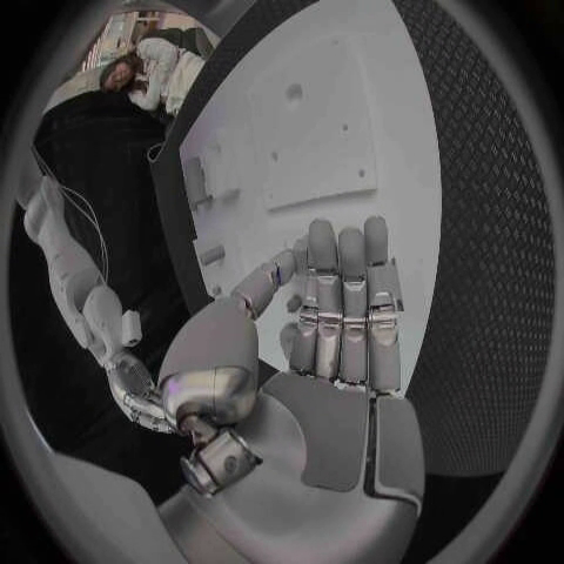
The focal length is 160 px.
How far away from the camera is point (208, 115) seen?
165mm

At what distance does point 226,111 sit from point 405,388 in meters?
0.35

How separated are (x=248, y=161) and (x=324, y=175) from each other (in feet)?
0.31

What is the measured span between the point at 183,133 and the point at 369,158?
32.3 centimetres

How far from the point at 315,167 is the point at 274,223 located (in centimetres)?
6.8

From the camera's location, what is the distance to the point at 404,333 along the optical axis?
0.405 feet

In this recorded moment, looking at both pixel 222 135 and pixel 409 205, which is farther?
pixel 222 135

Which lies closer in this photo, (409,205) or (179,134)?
(409,205)

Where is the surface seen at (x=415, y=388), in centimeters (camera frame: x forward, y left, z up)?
(13.3, -15.5, -10.1)

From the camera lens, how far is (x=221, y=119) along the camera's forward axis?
15.6 cm

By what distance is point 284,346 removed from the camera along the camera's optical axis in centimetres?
20.5

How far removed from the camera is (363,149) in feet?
0.30

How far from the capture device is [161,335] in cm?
85.6

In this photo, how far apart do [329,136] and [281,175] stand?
0.175ft

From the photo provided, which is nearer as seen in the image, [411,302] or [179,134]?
[411,302]

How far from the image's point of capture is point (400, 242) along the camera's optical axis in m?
0.10

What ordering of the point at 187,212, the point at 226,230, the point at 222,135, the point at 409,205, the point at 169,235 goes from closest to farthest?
the point at 409,205, the point at 222,135, the point at 226,230, the point at 187,212, the point at 169,235

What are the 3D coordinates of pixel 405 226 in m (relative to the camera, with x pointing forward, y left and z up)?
(0.099, -0.094, 0.035)

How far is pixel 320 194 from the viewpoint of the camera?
12.3 centimetres

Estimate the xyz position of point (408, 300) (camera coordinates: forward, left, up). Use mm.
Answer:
(113, -109, -13)

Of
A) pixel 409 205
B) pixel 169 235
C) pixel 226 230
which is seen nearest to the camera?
pixel 409 205

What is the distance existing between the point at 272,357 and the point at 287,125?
272mm

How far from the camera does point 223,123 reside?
15.7 cm
